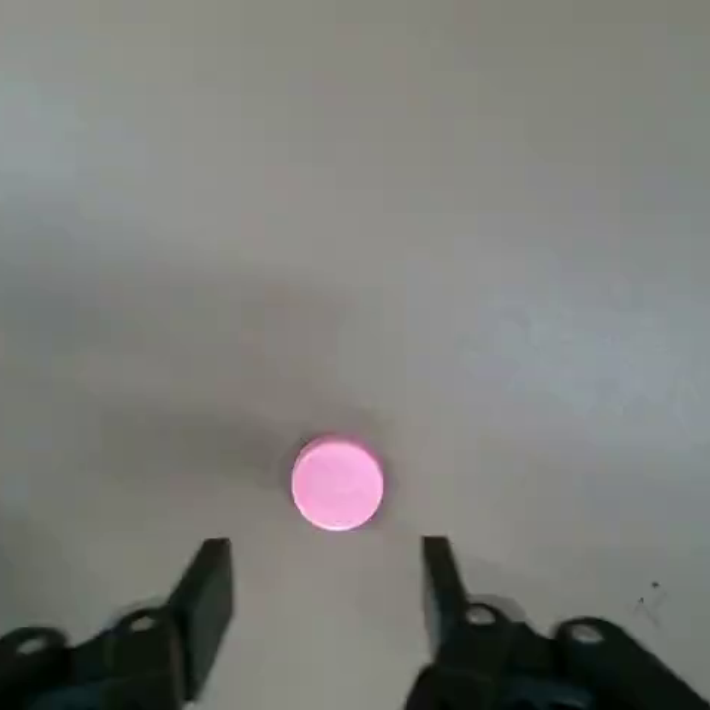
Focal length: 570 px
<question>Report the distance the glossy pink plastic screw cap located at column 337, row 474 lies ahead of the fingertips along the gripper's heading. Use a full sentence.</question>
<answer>In the pointing direction, the distance still to close between the jaws and the glossy pink plastic screw cap located at column 337, row 474 is 8.6cm.</answer>
